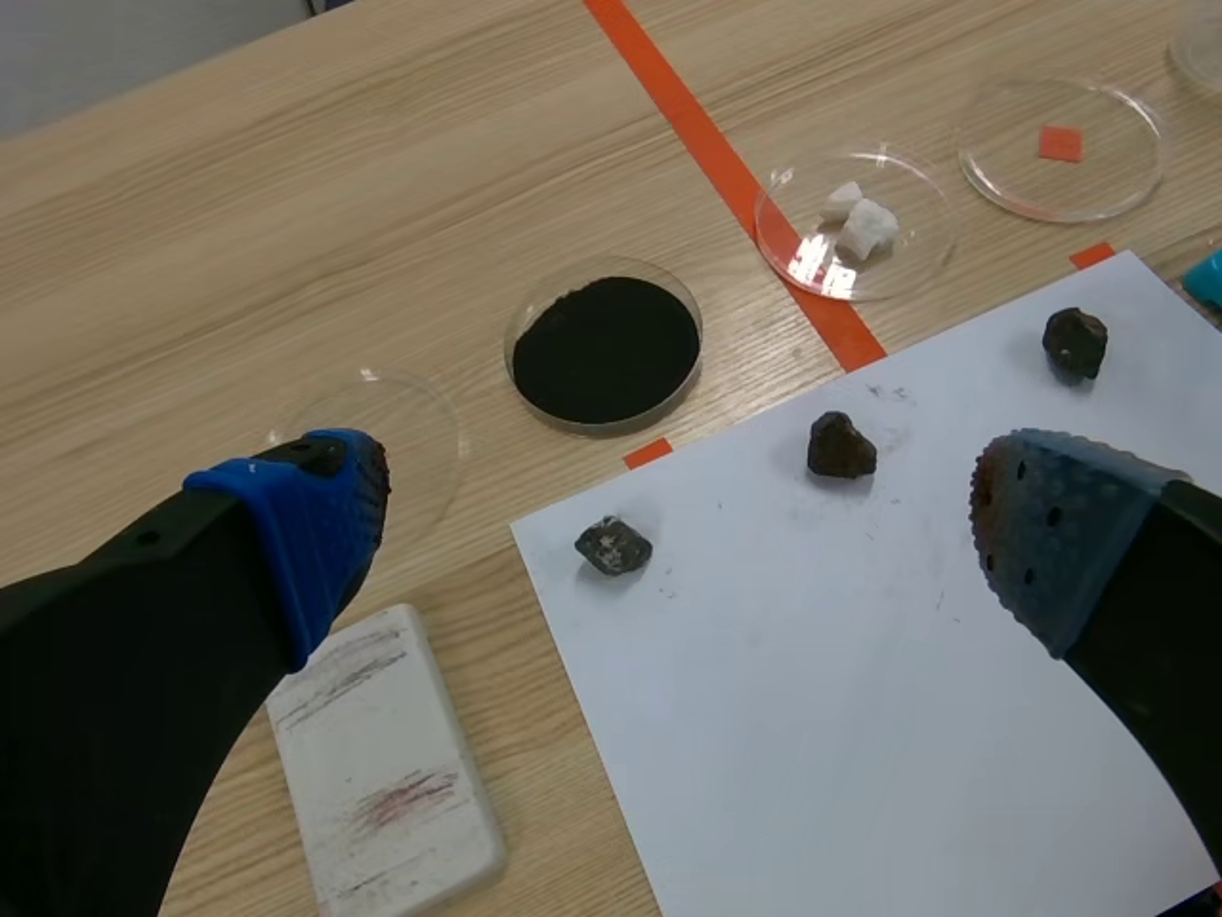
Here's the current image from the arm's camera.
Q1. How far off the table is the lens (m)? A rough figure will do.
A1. The camera is at 0.28 m.

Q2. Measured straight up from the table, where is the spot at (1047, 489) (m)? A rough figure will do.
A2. Its height is 0.19 m.

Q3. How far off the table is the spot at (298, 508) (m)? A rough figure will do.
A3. Its height is 0.20 m.

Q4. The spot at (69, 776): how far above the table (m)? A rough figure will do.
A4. It's 0.22 m up.

